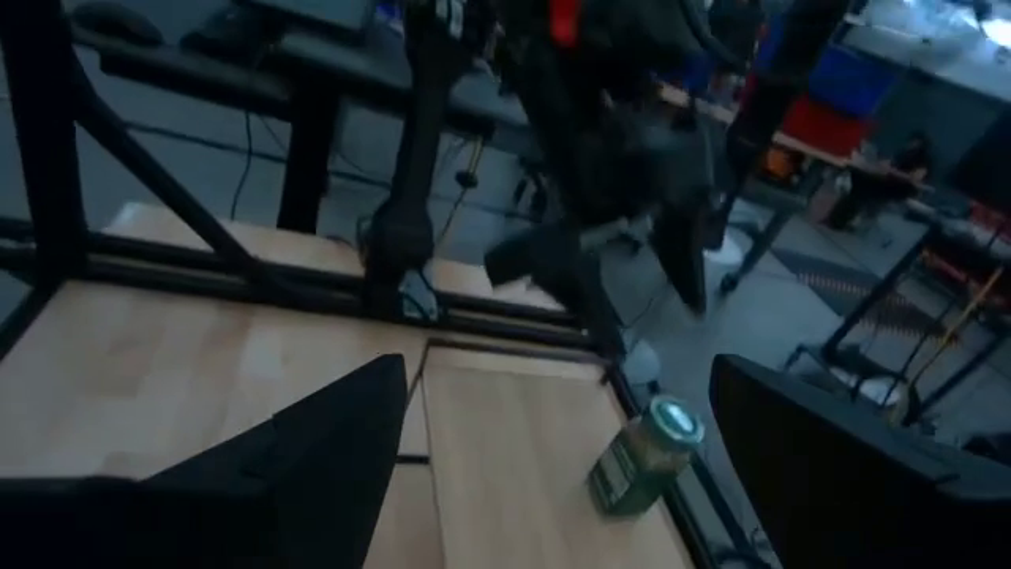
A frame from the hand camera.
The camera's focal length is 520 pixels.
[request] Tell me the width of the green-topped jar located at (648, 455) in the real world. Measure in millimeters. Digits only.
[reply] 50
[request] What's the distance from my viewpoint to the green-topped jar located at (648, 455)? Measure in millimeters. Digits only.
[reply] 378
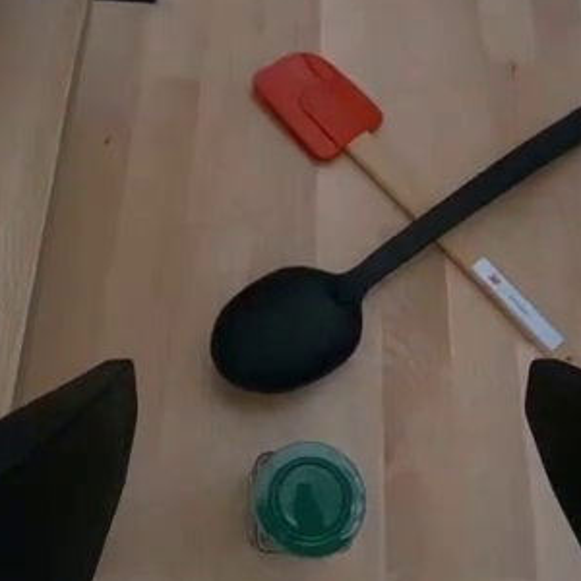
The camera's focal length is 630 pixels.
[request] Tell me the width of the jar located at (308, 496) in the real world. Measure in millimeters. Digits only.
[reply] 47
[request] What's the distance from my viewpoint to the red spatula located at (318, 105)? Measure in millimeters. Digits only.
[reply] 445
